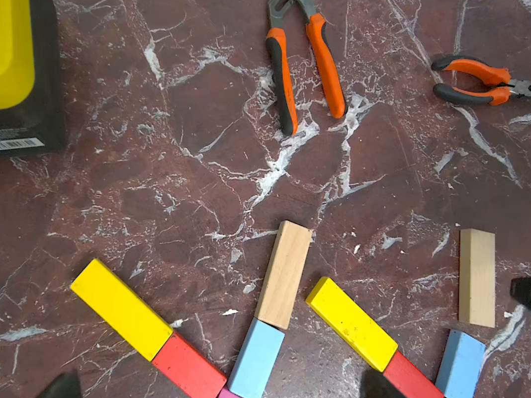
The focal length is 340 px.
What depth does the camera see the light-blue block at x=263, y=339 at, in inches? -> 12 in.
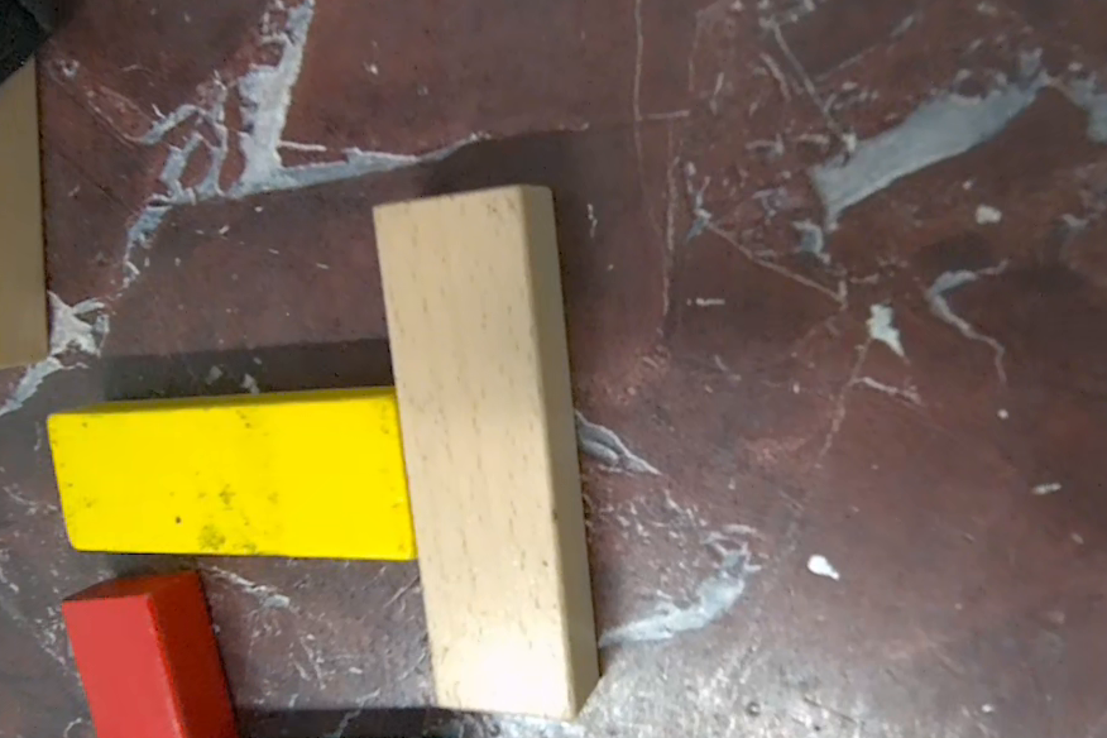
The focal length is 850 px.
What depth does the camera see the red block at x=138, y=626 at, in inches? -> 7 in.
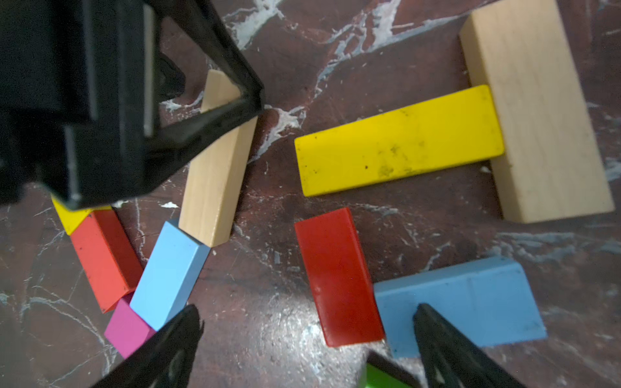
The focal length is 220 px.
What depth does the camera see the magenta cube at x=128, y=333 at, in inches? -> 6 in.
